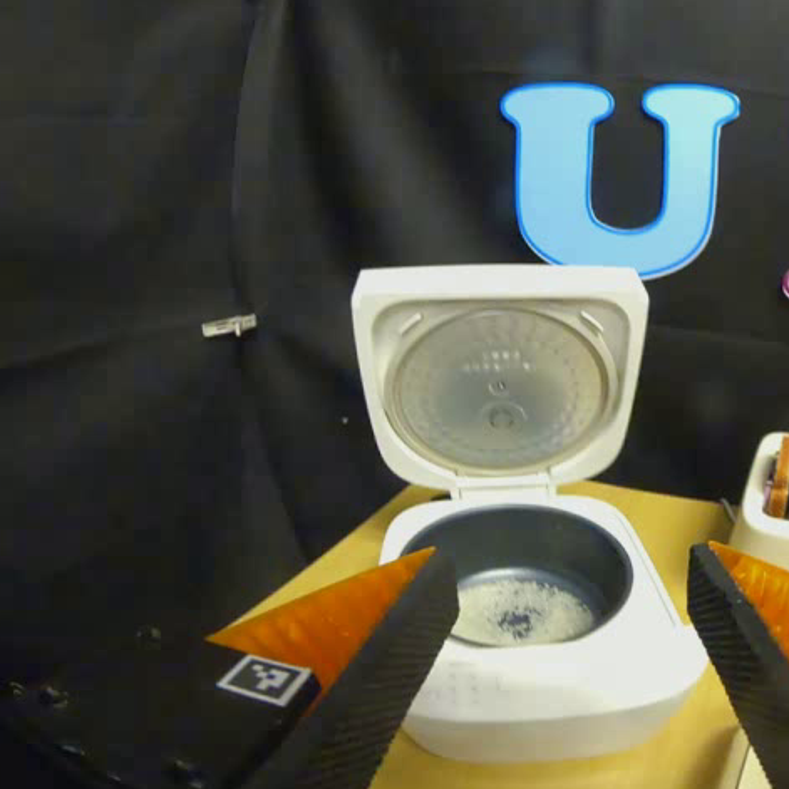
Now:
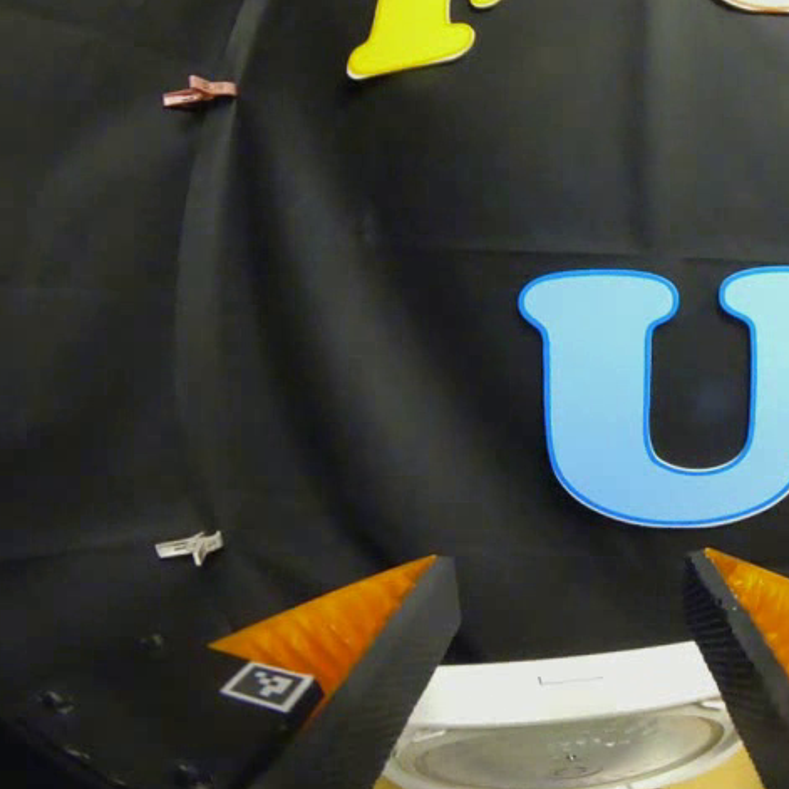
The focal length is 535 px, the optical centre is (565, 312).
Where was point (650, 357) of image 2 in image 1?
[592, 143]
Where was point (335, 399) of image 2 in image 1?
[363, 186]
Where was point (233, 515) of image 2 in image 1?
[266, 298]
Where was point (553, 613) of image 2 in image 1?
hidden
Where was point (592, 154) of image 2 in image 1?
[558, 11]
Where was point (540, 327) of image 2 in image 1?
[515, 122]
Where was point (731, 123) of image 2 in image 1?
out of view
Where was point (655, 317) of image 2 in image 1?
[597, 115]
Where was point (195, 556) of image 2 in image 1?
[235, 332]
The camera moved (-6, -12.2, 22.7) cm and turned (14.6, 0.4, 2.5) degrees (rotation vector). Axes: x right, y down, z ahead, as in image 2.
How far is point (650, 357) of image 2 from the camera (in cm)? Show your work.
In image 1: (592, 143)
Lens distortion: too large to triangulate
Depth ≈ 52.2 cm
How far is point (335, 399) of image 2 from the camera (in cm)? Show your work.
In image 1: (363, 186)
Lens distortion: too large to triangulate
Depth ≈ 57.7 cm
